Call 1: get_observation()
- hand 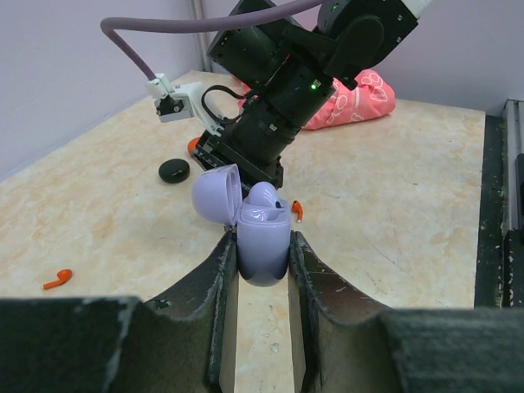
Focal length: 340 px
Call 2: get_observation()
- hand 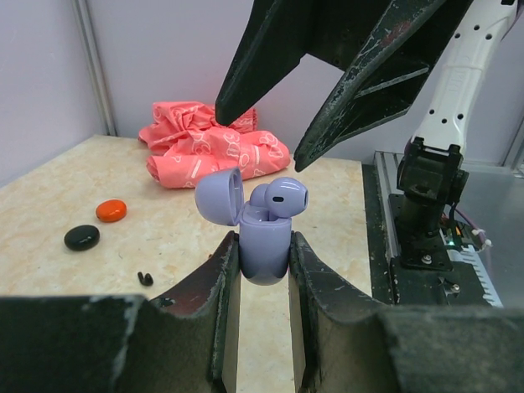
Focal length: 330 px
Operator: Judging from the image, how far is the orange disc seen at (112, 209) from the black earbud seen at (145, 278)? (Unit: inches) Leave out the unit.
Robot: 7.0
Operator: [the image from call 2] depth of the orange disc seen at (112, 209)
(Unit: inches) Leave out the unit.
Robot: 21.7
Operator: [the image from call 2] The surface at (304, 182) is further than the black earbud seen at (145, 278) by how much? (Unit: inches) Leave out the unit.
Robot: 9.8
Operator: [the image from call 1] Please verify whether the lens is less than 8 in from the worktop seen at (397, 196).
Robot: no
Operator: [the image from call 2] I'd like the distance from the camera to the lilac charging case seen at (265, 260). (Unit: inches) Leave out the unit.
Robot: 4.8
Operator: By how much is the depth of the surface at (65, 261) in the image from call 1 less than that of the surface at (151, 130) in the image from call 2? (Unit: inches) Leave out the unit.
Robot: 12.3
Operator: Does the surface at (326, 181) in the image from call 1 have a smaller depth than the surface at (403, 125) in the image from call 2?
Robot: yes
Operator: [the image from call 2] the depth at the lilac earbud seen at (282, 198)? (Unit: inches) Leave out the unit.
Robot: 4.9
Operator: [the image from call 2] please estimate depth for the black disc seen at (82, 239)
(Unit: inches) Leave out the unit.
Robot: 19.1
